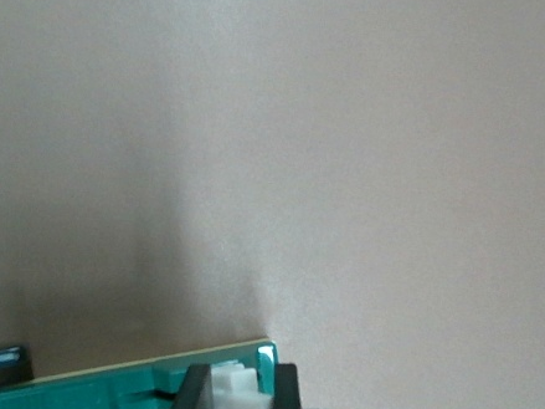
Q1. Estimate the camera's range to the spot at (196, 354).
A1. About 0.211 m.

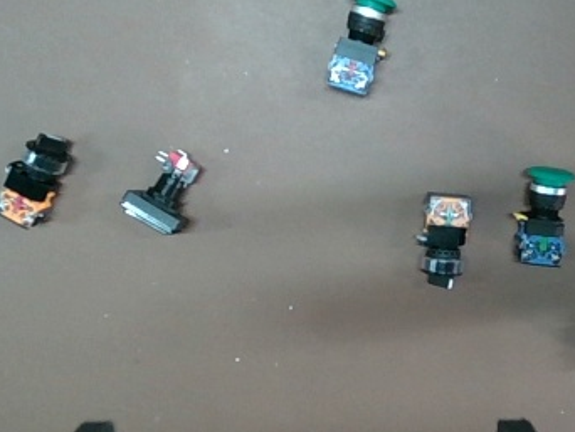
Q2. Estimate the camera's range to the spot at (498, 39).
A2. About 0.512 m.

